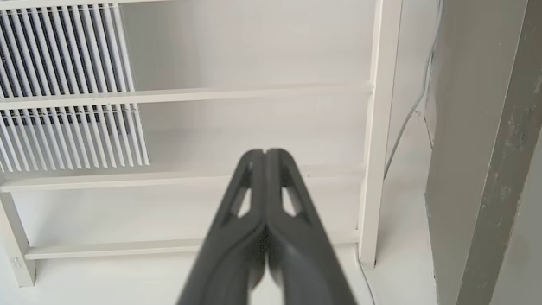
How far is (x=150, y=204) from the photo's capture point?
102.4 cm

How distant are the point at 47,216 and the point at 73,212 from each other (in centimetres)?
5.9

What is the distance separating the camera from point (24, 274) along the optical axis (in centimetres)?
94.7

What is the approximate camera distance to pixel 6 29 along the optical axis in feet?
2.412

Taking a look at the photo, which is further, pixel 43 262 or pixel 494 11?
pixel 43 262

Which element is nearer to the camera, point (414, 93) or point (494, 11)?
point (494, 11)

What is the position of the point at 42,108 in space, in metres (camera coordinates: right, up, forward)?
(-0.451, 0.087, 0.818)

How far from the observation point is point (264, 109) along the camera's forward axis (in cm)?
98.2

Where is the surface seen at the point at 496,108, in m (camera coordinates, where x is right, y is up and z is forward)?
(0.375, 0.074, 0.717)

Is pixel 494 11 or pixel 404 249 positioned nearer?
pixel 494 11

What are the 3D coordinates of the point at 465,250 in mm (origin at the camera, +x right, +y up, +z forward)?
(390, -197, 878)

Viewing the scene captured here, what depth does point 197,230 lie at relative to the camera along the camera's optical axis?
101.8 cm

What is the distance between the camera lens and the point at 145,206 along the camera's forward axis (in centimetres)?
102.2

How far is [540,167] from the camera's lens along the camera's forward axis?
68.2cm

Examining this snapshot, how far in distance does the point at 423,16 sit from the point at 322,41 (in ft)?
0.697

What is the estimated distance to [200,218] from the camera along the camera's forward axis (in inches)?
40.46

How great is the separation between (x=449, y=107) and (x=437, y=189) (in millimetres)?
189

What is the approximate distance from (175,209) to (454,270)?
2.065 feet

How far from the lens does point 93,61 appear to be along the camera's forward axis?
77.9 cm

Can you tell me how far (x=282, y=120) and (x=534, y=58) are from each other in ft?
1.660

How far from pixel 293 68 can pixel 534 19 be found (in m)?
0.449
